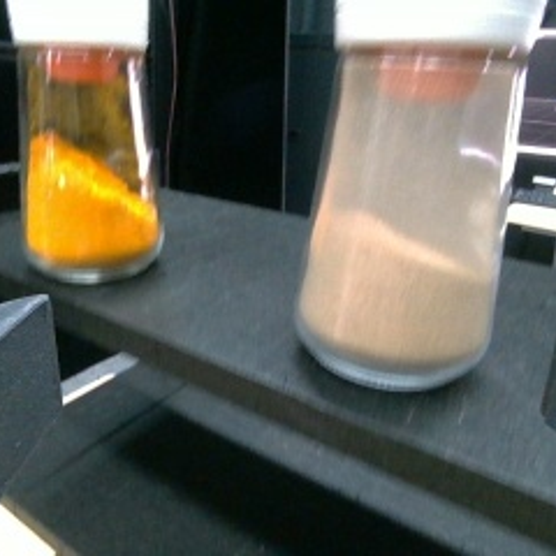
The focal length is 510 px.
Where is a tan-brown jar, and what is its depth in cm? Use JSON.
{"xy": [406, 218], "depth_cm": 15.0}
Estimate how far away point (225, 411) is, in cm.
37.8
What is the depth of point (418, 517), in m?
0.294
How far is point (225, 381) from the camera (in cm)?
17.3
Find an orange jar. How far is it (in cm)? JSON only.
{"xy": [89, 149], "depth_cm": 20.2}
